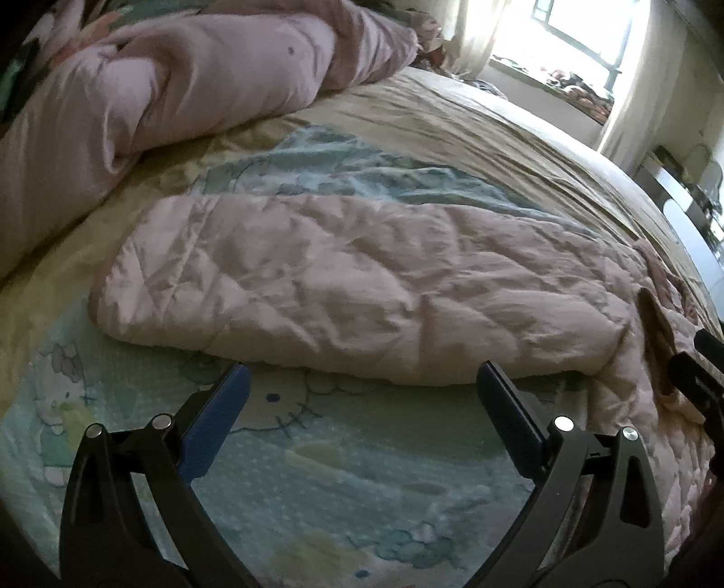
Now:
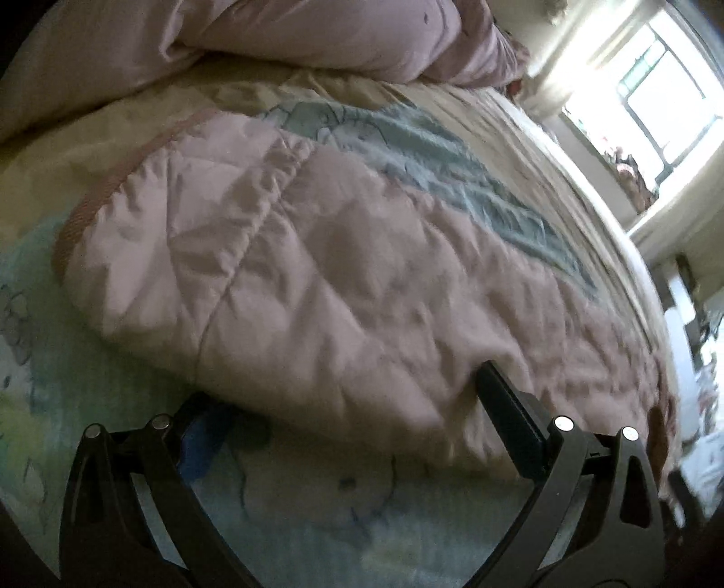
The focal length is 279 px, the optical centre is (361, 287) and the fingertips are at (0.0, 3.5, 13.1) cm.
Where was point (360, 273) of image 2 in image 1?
[241, 261]
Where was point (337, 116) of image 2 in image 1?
[238, 167]
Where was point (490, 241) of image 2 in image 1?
[357, 206]
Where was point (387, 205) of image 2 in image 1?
[263, 216]
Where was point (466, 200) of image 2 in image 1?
[355, 184]
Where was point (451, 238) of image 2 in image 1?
[316, 217]
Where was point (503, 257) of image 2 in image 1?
[371, 213]
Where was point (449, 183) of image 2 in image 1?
[338, 177]
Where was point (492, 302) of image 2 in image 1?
[358, 247]
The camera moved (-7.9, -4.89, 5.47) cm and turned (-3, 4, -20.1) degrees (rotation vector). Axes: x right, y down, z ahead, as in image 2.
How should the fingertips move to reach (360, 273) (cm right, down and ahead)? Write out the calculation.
In image 1: (241, 261)
Lens distortion: too large to triangulate
Estimated depth ≈ 11.1 cm
Right of the camera = (x − centre x) × depth / focal length = (360 − 361) × 11.1 / 279 = 0.0 cm
Down from the camera = (y − centre y) × depth / focal length = (273 − 287) × 11.1 / 279 = -0.6 cm
Offset = (right, down, depth) − fingertips = (0.0, -0.6, 11.1) − (0.0, 3.5, 13.1) = (0.0, -4.1, -2.0) cm
Between the fingers? no
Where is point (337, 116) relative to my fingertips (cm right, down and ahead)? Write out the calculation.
In image 1: (238, 167)
Lens distortion: too large to triangulate
Estimated depth ≈ 20.9 cm
Right of the camera ≈ -2.1 cm
Down from the camera ≈ -14.9 cm
Offset = (right, down, depth) − fingertips = (-2.1, -14.9, 20.9) − (0.0, 3.5, 13.1) = (-2.1, -18.4, 7.8) cm
Between the fingers? no
